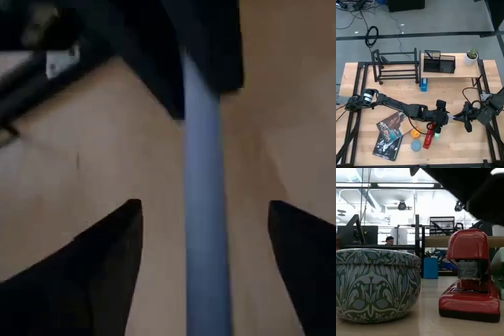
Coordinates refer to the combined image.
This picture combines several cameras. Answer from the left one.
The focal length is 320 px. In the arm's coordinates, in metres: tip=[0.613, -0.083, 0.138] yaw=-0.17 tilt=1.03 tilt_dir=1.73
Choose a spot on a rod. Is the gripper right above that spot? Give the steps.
Rod: at (201, 176)
Spot straight below the gripper: (285, 285)
Gap right in the picture ≈ 0.010 m (measured in the arm's xy plane; from this camera angle, the point appears left of the landing spot)
Gap up in the picture ≈ 0.000 m
Picture right, in the arm's axes = (cos(yaw), sin(yaw)) = (cos(-0.17), sin(-0.17)) = (0.986, -0.169)
Picture up, in the arm's axes = (-sin(yaw), cos(yaw)) = (0.169, 0.986)
Move = gap right × picture right + gap up × picture up = 0.010 × (0.986, -0.169) + 0.000 × (0.169, 0.986) = (0.010, -0.002) m
Goal = tip + move = (0.613, -0.083) + (0.010, -0.002) = (0.623, -0.085) m
Distance to move = √(0.010² + (-0.002)²) = 0.010 m
Lined up (within 0.02 m)? 0.010 < 0.02, so yes
